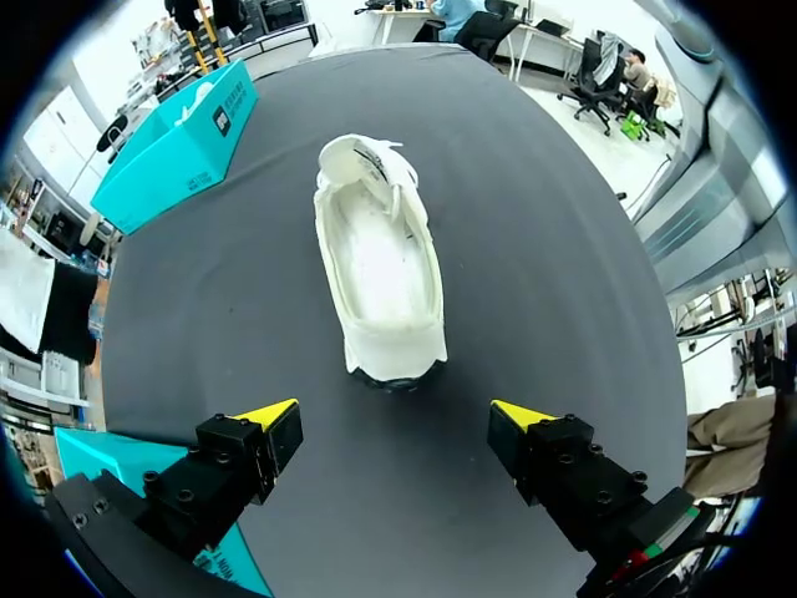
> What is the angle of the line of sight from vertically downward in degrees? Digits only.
20
